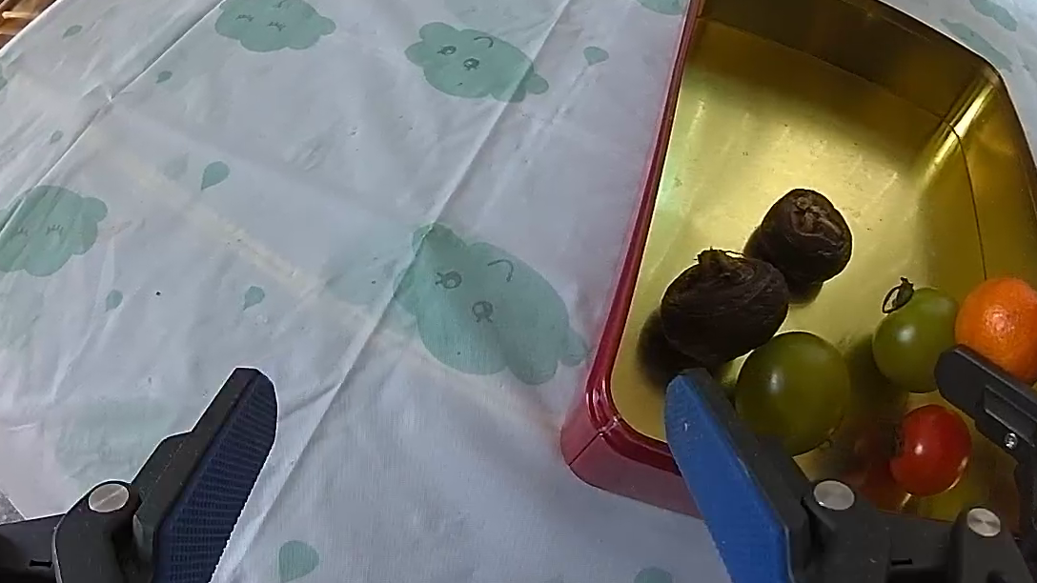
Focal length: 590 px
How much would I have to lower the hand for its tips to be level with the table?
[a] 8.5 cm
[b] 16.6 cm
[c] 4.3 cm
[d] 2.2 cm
c
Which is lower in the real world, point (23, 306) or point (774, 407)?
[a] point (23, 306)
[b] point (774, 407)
a
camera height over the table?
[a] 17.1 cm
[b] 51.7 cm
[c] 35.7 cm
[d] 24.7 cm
a
